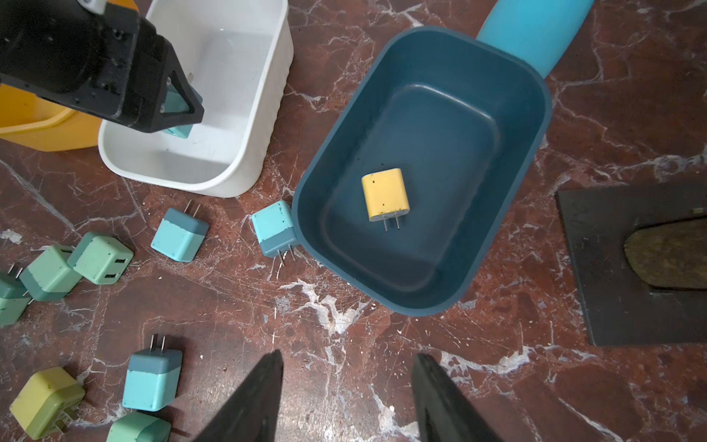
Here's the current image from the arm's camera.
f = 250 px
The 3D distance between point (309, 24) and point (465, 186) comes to 292 mm.
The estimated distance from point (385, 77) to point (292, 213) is 169 mm.
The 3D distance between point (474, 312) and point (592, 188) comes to 178 mm.
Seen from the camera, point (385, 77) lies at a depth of 264 mm.
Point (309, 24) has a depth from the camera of 343 mm.
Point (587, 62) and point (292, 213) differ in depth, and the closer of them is point (292, 213).
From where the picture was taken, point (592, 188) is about 265 mm away.
